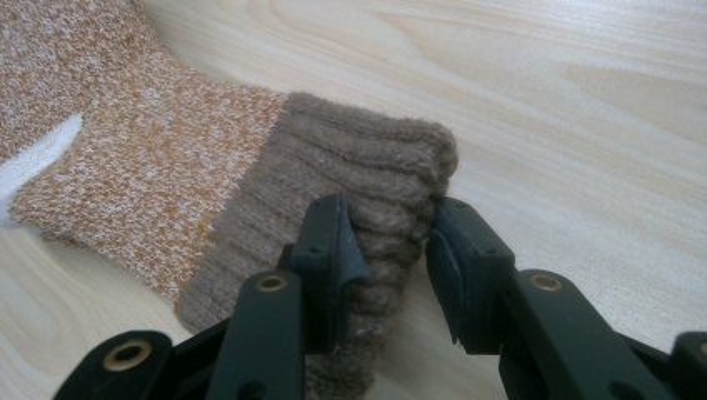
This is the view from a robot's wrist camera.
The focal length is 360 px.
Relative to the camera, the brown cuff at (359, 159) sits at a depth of 100 mm.
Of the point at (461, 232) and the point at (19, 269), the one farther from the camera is the point at (19, 269).
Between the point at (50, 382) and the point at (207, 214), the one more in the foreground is the point at (207, 214).
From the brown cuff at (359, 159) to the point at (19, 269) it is 189 mm.
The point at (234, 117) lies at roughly 152 mm from the camera.
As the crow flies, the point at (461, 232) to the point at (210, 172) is 100 mm.
